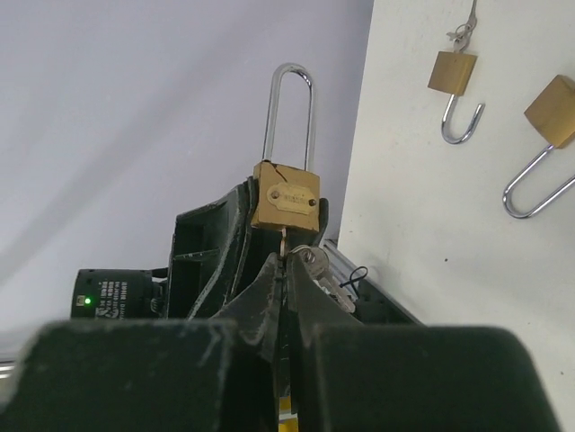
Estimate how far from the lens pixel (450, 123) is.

19.2 inches

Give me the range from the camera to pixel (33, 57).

25.0 inches

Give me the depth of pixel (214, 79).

28.9 inches

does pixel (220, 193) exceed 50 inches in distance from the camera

No

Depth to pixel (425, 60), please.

21.4 inches

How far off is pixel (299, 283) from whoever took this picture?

4.1 inches

